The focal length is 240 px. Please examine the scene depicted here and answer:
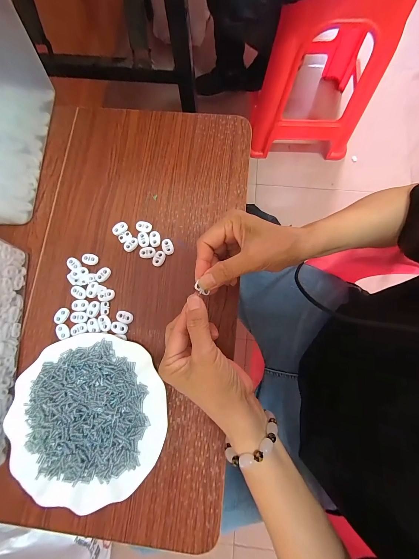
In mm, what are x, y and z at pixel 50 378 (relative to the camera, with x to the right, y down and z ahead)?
(-192, 120, 284)

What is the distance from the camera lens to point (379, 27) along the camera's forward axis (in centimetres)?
57.6

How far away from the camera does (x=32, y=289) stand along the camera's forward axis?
0.333m

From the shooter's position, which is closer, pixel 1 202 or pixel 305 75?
pixel 1 202

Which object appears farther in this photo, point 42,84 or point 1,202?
point 42,84

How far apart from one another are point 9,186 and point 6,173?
26 mm

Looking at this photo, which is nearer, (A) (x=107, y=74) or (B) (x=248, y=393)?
(B) (x=248, y=393)

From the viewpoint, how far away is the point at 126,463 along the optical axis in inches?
10.62

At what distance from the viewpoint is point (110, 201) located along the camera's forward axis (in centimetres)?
35.7

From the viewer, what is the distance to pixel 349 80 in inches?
37.28

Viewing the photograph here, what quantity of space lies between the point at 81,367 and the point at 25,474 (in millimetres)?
128

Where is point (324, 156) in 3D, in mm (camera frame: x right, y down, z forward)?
(456, -488, 930)

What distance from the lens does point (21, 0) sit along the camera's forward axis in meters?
0.388

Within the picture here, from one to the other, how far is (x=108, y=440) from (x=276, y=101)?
963mm

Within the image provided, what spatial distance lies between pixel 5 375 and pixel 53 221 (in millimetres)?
216

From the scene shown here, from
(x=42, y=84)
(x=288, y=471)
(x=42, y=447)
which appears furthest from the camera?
(x=42, y=84)

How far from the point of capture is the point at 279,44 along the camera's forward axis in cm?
61.7

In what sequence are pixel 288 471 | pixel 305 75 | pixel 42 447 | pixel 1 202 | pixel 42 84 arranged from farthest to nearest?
pixel 305 75, pixel 42 84, pixel 1 202, pixel 42 447, pixel 288 471

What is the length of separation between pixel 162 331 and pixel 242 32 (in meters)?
0.744

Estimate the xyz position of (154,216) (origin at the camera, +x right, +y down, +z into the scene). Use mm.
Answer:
(-81, -94, 348)

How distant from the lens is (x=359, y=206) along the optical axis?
301mm

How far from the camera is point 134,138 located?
0.373 meters

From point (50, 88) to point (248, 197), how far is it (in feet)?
2.134
